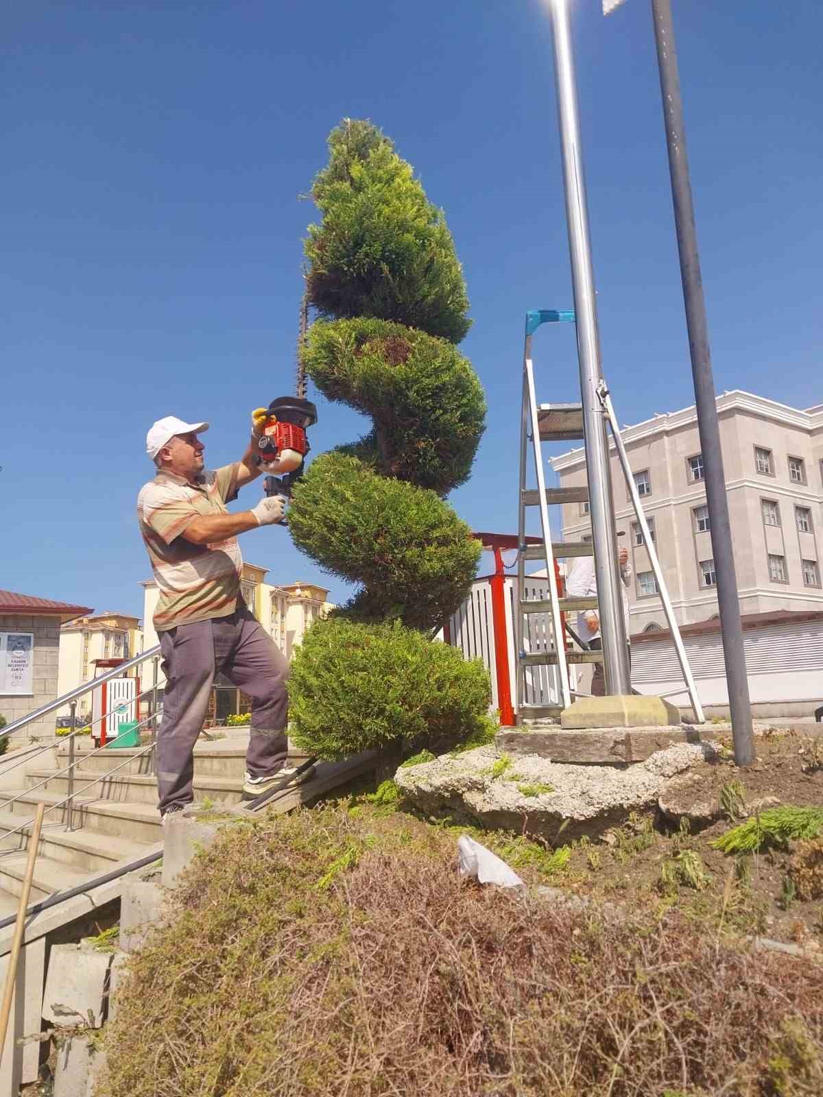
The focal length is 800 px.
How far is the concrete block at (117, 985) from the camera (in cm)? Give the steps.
Edge pixels: (123, 952), (108, 1020)
Physical size ≈ 30.7 cm
Apparent size = √((123 - 108)² + (1020 - 952)²) = 70 px
Depth = focal length × physical size / apparent size = 800 × 30.7 / 70 = 350.9 cm
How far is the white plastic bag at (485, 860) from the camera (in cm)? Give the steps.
Edge pixels: (457, 841), (524, 885)
Physical size ≈ 27.0 cm
Apparent size = √((524 - 457)² + (885 - 841)²) = 80 px
Depth = focal length × physical size / apparent size = 800 × 27.0 / 80 = 270.0 cm
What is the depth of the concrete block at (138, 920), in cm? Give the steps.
Edge pixels: (134, 879), (130, 953)
Physical size ≈ 36.1 cm
Apparent size = √((134 - 130)² + (953 - 879)²) = 74 px
Depth = focal length × physical size / apparent size = 800 × 36.1 / 74 = 390.3 cm
